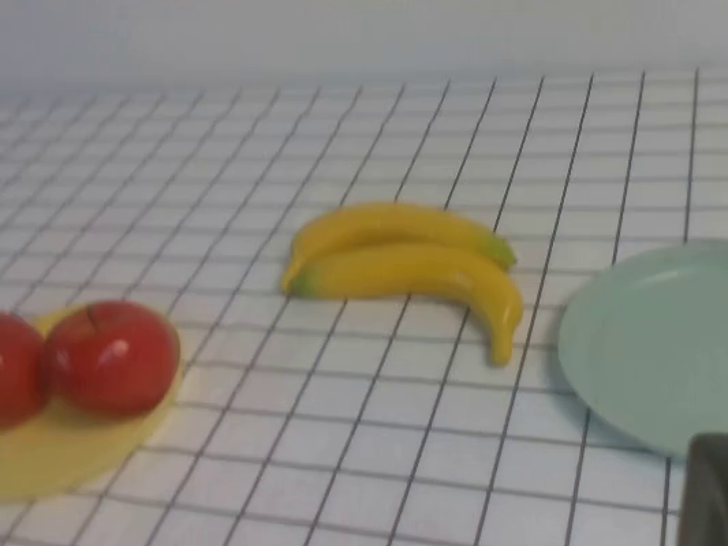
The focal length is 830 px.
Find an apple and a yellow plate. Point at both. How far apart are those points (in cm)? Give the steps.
Apple: at (111, 359), depth: about 51.9 cm
Yellow plate: at (62, 448), depth: about 54.1 cm
Gap across the image: about 7.0 cm
Depth gap = 54.1 - 51.9 = 2.2 cm
Total distance = sqrt(gap across the image^2 + depth gap^2) = sqrt(7.0^2 + 2.2^2) = 7.3 cm
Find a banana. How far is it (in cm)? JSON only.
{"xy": [407, 268], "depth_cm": 58.2}
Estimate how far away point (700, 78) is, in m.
0.754
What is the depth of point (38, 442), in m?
0.546
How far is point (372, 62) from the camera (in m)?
0.858
